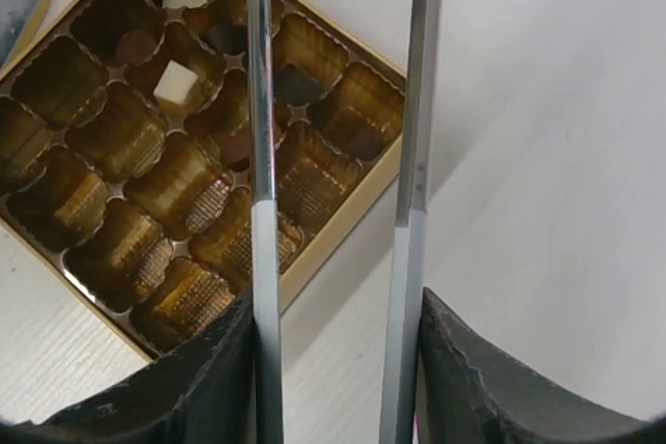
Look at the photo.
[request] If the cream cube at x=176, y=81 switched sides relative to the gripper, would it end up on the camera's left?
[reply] No
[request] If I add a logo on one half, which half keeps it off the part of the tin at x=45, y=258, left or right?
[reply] Right
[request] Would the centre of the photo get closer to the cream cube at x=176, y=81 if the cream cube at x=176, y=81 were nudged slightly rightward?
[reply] Yes
